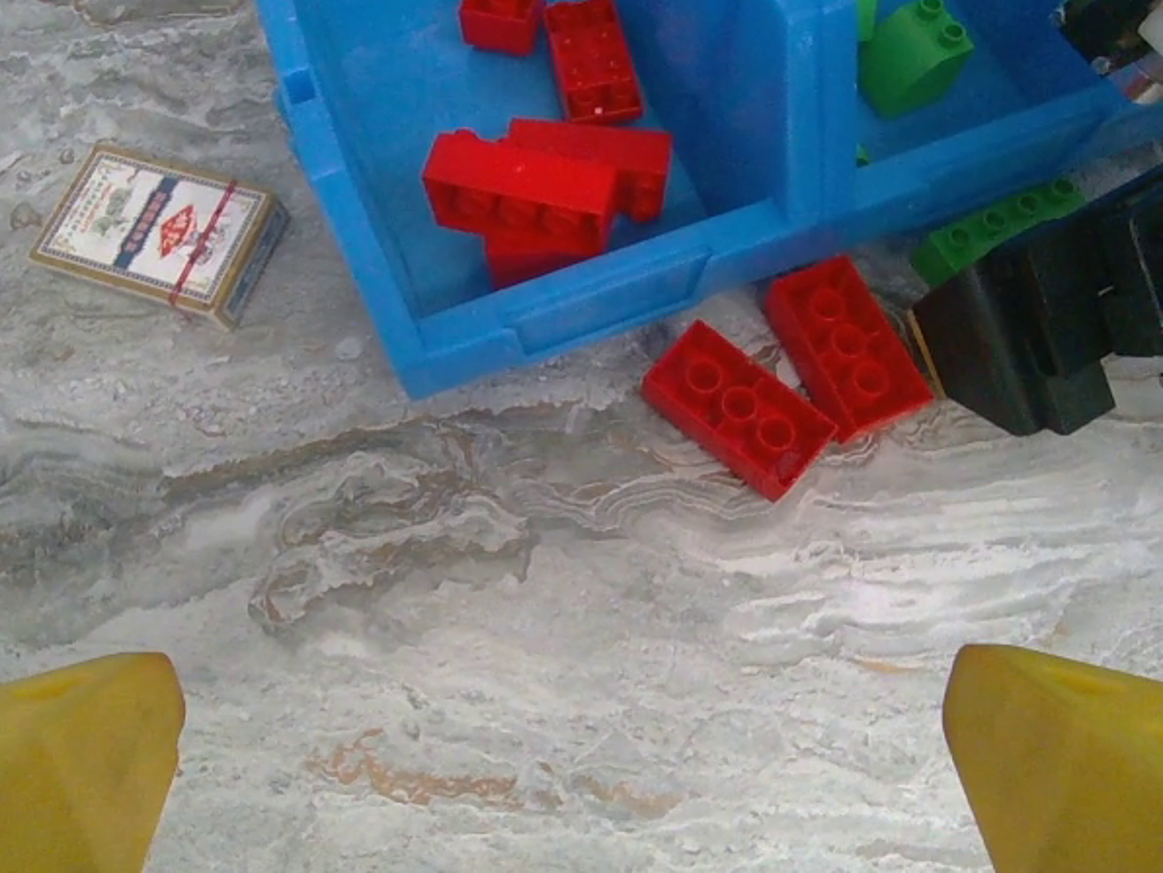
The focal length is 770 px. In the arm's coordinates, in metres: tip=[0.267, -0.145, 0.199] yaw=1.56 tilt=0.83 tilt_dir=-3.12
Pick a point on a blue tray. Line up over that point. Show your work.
Blue tray: pixel (740, 22)
Where the gripper would land: (577, 707)
Gap right in the image: about 0.055 m
Gap up in the image: about 0.200 m
Image right, in the arm's axes = (cos(yaw), sin(yaw)) = (cos(1.56), sin(1.56)) = (0.011, 1.000)
Image up, in the arm's axes = (-sin(yaw), cos(yaw)) = (-1.000, 0.011)
Move = gap right * image right + gap up * image up = 0.055 * (0.011, 1.000) + 0.200 * (-1.000, 0.011) = (-0.199, 0.057) m
Target = tip + move = (0.267, -0.145) + (-0.199, 0.057) = (0.068, -0.088) m
Distance to move = sqrt((-0.199)^2 + 0.057^2) = 0.207 m
Lined up before the move (within 0.02 m)? 0.207 >= 0.02, so no
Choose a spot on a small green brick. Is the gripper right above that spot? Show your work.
Small green brick: pixel (918, 51)
Where the gripper would land: (577, 707)
Gap right in the image: about 0.143 m
Gap up in the image: about 0.249 m
Image right, in the arm's axes = (cos(yaw), sin(yaw)) = (cos(1.56), sin(1.56)) = (0.011, 1.000)
Image up, in the arm's axes = (-sin(yaw), cos(yaw)) = (-1.000, 0.011)
Move = gap right * image right + gap up * image up = 0.143 * (0.011, 1.000) + 0.249 * (-1.000, 0.011) = (-0.247, 0.146) m
Target = tip + move = (0.267, -0.145) + (-0.247, 0.146) = (0.020, 0.001) m
Distance to move = sqrt((-0.247)^2 + 0.146^2) = 0.287 m
Lined up (within 0.02 m)? 0.287 >= 0.02, so no
